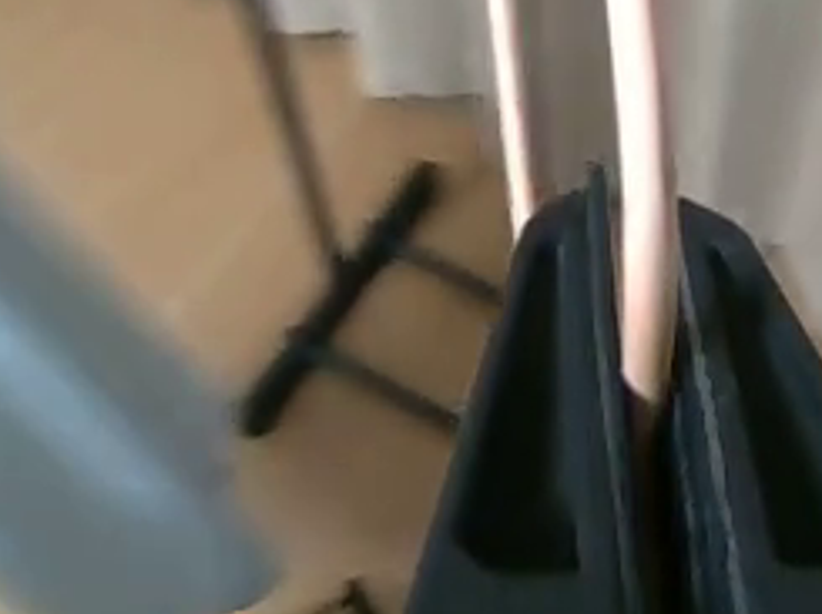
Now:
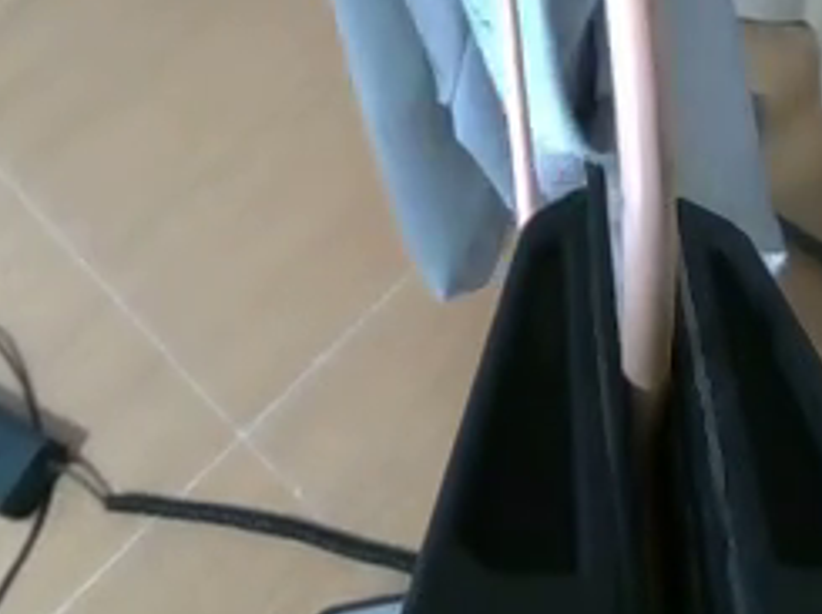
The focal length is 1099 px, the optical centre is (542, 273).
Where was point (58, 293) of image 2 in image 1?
out of view
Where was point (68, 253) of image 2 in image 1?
out of view
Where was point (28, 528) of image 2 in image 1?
out of view
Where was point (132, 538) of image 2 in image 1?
out of view
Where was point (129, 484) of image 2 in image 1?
out of view
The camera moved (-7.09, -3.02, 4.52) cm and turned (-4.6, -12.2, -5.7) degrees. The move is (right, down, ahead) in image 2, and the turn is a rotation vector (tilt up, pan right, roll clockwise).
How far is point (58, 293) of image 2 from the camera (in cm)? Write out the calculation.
Match in image 1: out of view, so can't triangulate
Estimated depth ~ 134.9 cm
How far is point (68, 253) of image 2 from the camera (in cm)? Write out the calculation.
Match in image 1: out of view, so can't triangulate
Estimated depth ~ 137.0 cm
